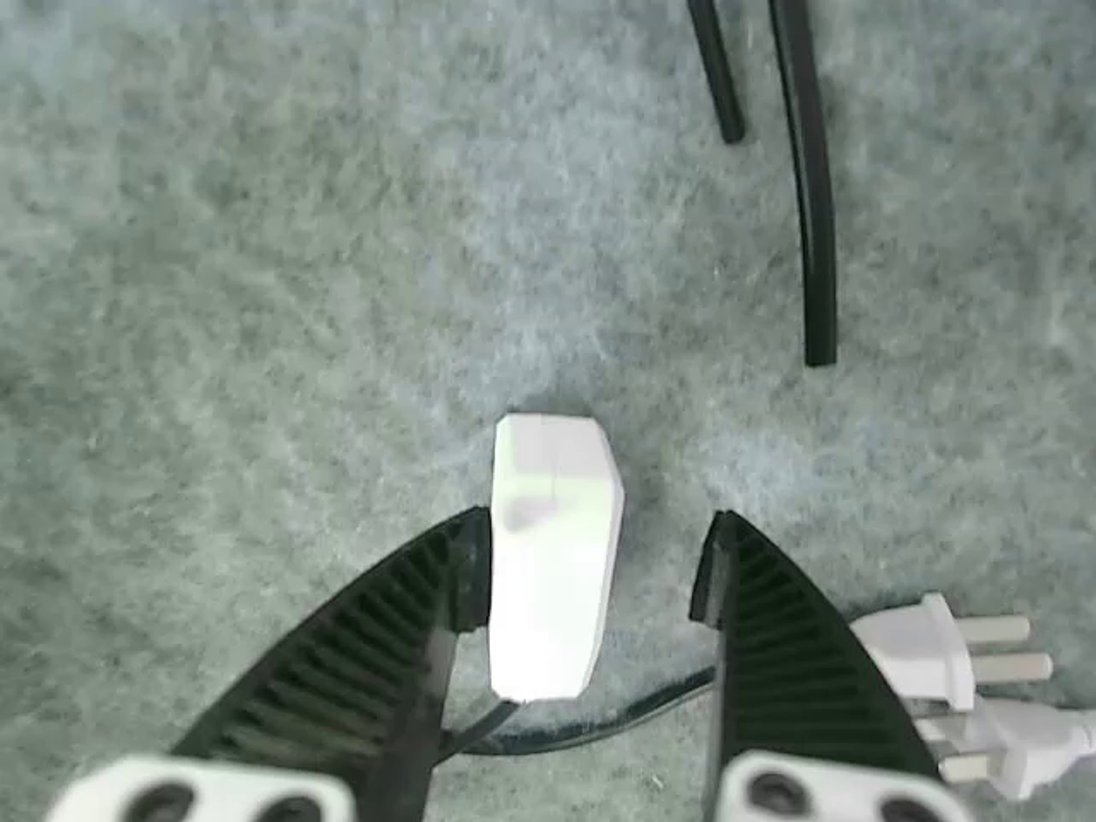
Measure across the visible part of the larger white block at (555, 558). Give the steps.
Physical size ≈ 1.9 cm
Opposite edges: (494, 557), (613, 560)
Size in pixels = √((613 − 494)² + (560 − 557)²) = 119 px
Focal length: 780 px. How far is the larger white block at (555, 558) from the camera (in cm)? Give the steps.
Distance from the camera = focal length × physical size ÷ size in pixels = 780 × 1.9 ÷ 119 = 12.5 cm
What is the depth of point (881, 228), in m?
0.137
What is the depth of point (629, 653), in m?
0.176
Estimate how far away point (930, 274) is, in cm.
14.0
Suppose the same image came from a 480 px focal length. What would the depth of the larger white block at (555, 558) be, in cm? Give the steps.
Distance from the camera = focal length × physical size ÷ size in pixels = 480 × 1.9 ÷ 119 = 7.7 cm
